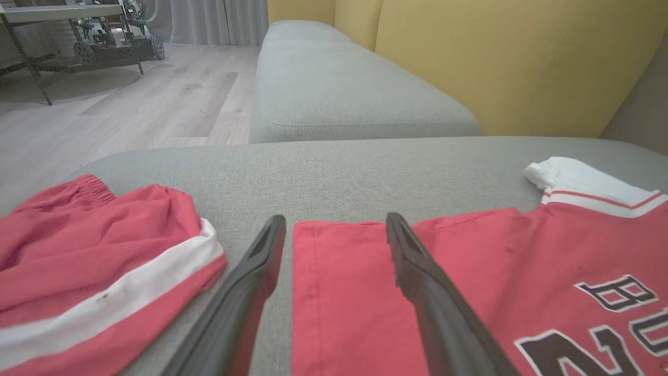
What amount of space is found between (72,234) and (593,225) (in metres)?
0.424

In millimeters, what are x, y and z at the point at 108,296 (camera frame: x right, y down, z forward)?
(-134, 57, 145)

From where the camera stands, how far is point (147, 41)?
2166mm

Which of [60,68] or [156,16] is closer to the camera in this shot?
[60,68]

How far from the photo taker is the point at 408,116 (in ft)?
1.889

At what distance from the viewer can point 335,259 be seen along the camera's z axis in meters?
0.187

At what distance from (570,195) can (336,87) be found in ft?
1.721

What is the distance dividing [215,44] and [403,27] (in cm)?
291.3

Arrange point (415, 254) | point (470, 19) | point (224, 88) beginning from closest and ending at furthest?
point (415, 254) < point (470, 19) < point (224, 88)

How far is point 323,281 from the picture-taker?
17.7 cm

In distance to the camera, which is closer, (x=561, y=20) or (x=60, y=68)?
(x=561, y=20)

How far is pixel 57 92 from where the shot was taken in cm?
152.2

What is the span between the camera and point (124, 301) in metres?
0.150

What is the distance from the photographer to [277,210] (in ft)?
0.800

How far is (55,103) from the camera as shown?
1384 mm

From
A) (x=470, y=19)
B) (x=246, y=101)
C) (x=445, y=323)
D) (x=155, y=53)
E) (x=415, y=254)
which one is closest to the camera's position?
(x=445, y=323)

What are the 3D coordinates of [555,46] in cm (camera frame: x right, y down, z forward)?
(45.1, -31.3, 49.5)

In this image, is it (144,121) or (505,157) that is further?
(144,121)

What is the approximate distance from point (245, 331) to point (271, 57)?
1069 mm

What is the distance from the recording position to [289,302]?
17.3 centimetres

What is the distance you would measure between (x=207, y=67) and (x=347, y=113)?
2.188 metres

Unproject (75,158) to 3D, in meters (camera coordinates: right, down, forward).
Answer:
(-1.024, -0.162, 0.967)

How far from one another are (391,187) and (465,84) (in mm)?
628
